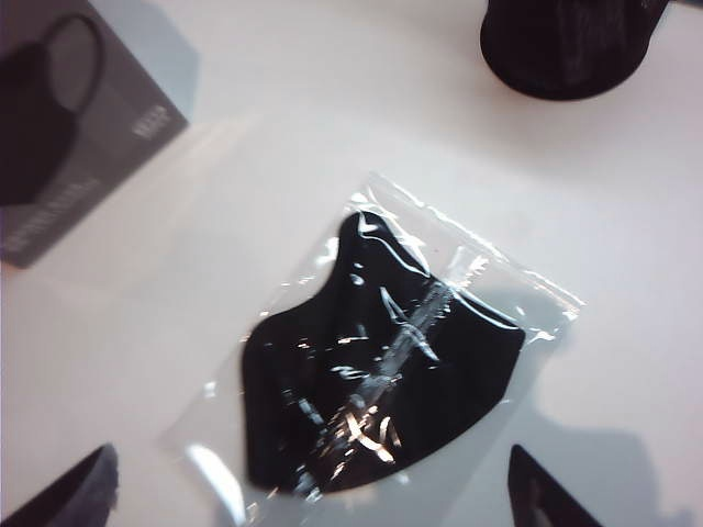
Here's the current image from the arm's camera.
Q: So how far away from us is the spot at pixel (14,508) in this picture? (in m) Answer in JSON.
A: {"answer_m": 0.230}
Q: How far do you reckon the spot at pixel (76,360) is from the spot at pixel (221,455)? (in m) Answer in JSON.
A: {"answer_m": 0.092}
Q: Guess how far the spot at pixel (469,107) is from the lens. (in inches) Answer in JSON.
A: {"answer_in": 10.2}
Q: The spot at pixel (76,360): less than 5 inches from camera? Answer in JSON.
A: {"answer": false}
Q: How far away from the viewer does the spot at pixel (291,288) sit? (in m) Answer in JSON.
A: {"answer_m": 0.243}
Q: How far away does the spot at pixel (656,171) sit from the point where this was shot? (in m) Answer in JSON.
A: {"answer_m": 0.231}
